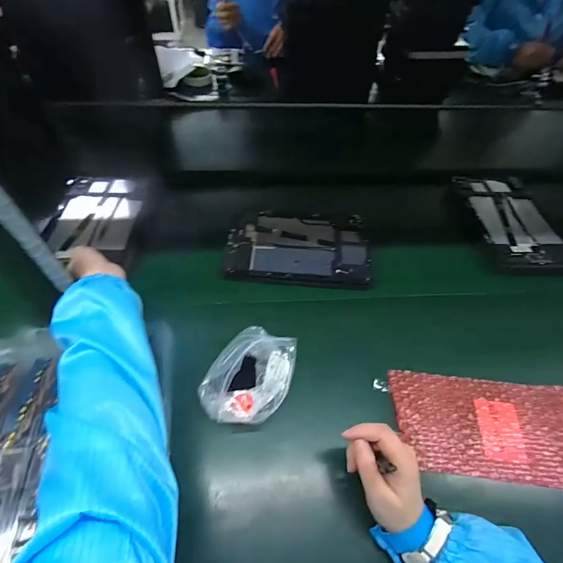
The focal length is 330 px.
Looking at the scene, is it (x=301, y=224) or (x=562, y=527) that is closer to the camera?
(x=562, y=527)

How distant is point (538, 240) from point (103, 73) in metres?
1.005

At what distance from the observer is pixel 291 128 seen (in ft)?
3.028

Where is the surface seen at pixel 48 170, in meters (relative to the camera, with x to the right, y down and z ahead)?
(-0.587, -0.279, 0.835)

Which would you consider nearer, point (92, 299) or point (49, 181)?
point (92, 299)

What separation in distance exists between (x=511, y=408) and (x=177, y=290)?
1.660 ft

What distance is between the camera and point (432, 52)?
83.6 centimetres

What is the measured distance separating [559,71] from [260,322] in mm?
1316

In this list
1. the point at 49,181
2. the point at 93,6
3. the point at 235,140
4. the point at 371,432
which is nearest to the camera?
the point at 371,432

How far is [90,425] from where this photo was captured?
0.838ft

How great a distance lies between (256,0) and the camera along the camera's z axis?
3.553 feet

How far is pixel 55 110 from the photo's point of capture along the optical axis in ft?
2.613

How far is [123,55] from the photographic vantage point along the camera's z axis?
0.794m

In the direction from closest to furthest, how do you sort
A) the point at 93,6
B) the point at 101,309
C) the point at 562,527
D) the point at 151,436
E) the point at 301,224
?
the point at 151,436, the point at 101,309, the point at 562,527, the point at 301,224, the point at 93,6

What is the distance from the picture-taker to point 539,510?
1.311 ft

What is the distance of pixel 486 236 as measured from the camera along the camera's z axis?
1.921 ft

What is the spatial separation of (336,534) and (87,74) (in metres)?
1.019

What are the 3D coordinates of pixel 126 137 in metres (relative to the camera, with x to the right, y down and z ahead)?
(-0.417, -0.389, 0.893)

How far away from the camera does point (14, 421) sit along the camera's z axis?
0.375m

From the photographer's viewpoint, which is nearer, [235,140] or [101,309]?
[101,309]

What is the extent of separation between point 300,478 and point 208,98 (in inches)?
38.64

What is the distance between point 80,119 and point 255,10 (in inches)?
27.73

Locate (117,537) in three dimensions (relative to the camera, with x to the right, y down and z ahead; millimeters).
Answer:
(-105, 164, 213)
